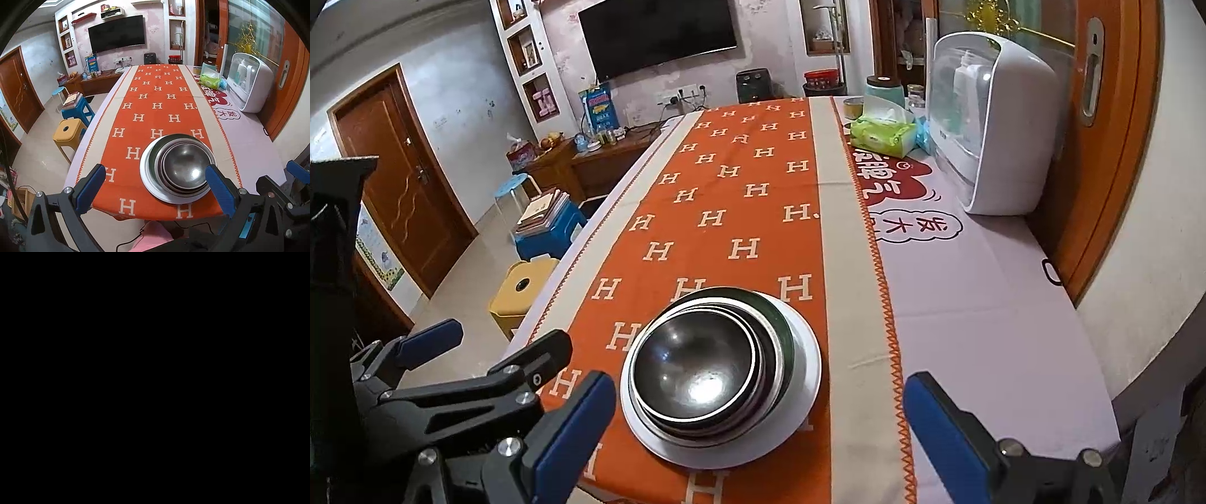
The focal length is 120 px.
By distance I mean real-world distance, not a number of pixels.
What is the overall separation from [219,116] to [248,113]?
0.22 m

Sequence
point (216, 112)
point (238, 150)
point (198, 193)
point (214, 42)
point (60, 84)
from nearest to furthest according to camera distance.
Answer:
point (198, 193), point (238, 150), point (216, 112), point (214, 42), point (60, 84)

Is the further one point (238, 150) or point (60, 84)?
point (60, 84)

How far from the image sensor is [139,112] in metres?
0.52

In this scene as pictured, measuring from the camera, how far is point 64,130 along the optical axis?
2.965 ft

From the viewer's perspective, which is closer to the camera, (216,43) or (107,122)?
(107,122)

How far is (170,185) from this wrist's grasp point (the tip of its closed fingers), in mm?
126

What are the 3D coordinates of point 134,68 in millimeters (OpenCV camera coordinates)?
(-180, -570, 959)

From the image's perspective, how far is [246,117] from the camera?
478 mm

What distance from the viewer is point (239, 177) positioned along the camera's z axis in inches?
11.34

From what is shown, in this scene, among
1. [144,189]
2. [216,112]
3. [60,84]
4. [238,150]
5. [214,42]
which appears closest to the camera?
[144,189]

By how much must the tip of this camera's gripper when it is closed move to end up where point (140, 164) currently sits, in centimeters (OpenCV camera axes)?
(-4.0, 6.0, 20.0)

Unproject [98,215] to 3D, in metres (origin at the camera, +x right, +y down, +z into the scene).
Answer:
(-0.500, 0.739, 0.774)

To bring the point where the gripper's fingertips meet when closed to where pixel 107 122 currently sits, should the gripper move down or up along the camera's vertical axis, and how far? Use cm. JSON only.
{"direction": "up", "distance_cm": 7.2}

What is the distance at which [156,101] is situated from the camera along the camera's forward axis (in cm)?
57.1

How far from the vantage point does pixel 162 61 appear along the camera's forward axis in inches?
78.92

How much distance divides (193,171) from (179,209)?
116 mm

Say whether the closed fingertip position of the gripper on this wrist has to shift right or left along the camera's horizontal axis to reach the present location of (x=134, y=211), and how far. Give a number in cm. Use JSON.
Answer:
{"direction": "left", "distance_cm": 5.2}

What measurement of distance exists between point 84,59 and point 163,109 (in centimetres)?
250.3

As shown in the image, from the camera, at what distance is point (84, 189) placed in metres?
0.07

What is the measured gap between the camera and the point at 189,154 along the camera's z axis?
0.27m

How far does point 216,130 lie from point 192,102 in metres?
0.20

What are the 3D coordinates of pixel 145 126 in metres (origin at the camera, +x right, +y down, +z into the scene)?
(-0.035, -0.019, 0.458)

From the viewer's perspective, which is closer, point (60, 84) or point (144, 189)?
point (144, 189)

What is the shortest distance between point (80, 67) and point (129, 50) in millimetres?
1130

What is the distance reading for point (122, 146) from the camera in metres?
0.40

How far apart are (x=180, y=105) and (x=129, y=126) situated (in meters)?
0.26
